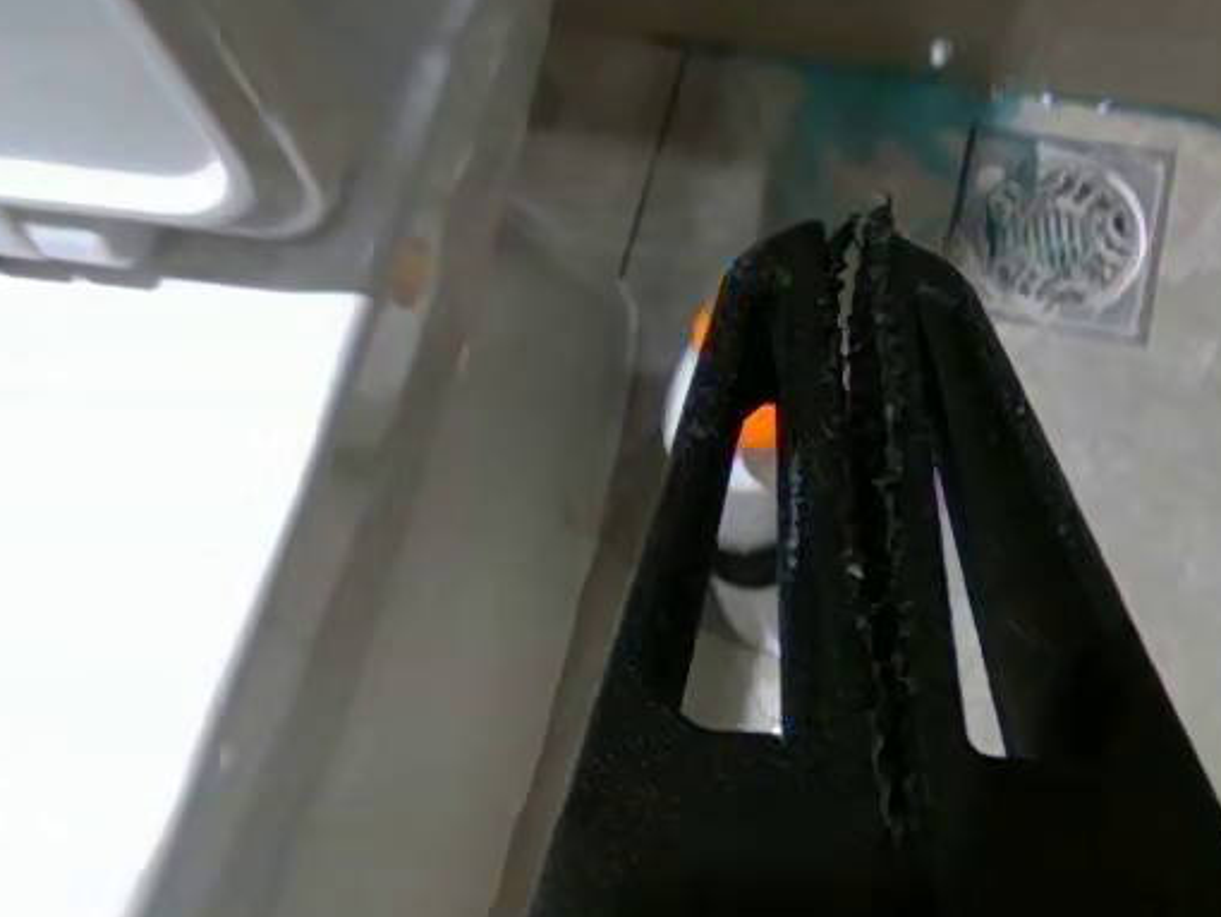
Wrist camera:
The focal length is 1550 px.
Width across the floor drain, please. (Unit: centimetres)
9.6 cm
